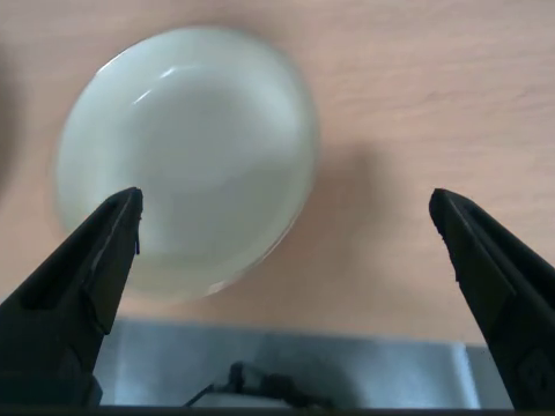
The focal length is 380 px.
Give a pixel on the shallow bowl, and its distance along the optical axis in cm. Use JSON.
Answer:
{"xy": [186, 150], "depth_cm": 22.4}

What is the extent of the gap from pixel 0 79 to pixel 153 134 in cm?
14.8

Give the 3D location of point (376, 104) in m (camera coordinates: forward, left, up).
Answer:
(0.213, -0.055, 0.058)

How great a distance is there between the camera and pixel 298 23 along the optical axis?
242 mm

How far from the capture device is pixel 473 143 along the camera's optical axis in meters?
0.20

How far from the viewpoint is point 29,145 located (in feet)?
0.82

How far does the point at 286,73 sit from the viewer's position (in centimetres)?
22.8

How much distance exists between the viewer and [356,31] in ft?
0.76

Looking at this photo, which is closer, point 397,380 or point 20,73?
point 397,380

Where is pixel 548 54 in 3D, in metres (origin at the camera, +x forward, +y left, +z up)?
(0.206, -0.145, 0.082)

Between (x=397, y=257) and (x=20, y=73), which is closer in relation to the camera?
(x=397, y=257)

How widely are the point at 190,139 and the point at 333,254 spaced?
11.0cm

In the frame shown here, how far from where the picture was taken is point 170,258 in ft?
0.66

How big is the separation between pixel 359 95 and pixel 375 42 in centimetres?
3.8

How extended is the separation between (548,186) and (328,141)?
10.7 cm

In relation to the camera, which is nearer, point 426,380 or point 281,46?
point 426,380

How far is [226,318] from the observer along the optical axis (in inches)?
7.55

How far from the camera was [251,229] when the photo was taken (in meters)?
0.20
